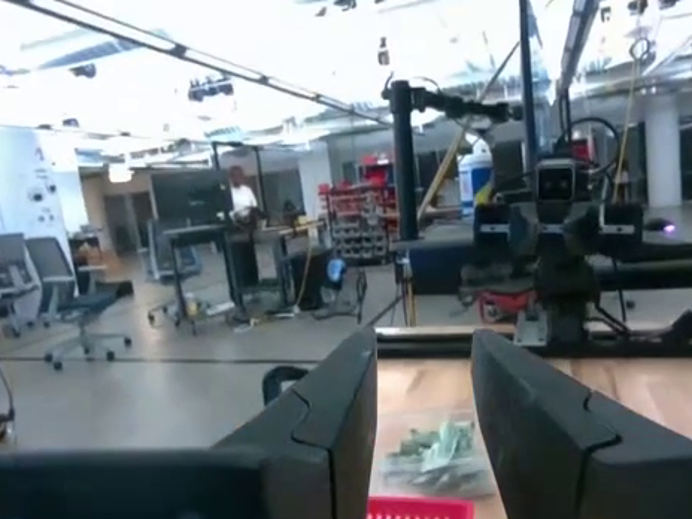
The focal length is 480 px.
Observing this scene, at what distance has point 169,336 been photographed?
364.5 cm

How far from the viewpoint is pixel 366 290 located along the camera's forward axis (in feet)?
12.529

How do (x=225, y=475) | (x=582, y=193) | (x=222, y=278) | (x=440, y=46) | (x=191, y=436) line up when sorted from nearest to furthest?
(x=225, y=475) < (x=582, y=193) < (x=191, y=436) < (x=440, y=46) < (x=222, y=278)

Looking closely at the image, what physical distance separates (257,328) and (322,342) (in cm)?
65.2

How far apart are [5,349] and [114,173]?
1.705 meters

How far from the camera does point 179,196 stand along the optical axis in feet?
12.888

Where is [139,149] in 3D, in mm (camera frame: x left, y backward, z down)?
(1917, -4663, -1022)

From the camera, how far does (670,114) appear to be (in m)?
3.875

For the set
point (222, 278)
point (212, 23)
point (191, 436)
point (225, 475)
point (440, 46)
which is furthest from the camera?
point (222, 278)

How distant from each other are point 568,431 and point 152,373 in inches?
127.06

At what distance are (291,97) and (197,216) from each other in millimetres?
1415

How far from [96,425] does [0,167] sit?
2.745m

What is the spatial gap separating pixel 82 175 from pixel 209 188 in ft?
4.499

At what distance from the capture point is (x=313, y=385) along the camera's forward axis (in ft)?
0.253

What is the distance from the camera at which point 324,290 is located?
375.8 cm

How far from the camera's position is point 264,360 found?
292.4cm

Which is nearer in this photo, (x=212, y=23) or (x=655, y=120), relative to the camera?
(x=212, y=23)

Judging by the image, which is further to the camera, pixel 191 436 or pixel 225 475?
pixel 191 436

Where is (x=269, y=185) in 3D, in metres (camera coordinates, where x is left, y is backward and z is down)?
(0.671, -4.363, -0.653)

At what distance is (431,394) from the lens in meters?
0.532

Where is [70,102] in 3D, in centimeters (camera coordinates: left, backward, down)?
(235.7, -433.3, -135.3)

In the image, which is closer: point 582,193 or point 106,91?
point 582,193

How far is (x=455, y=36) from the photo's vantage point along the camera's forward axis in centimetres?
378.1
